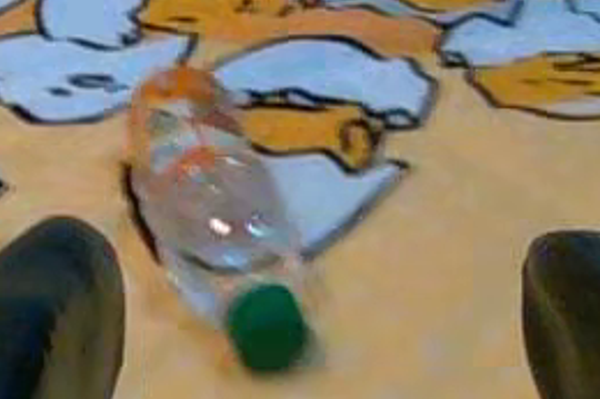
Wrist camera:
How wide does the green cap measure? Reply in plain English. 2.7 cm
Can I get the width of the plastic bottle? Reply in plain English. I'd say 5.7 cm.
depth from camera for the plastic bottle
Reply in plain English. The plastic bottle sits about 40.1 cm away.
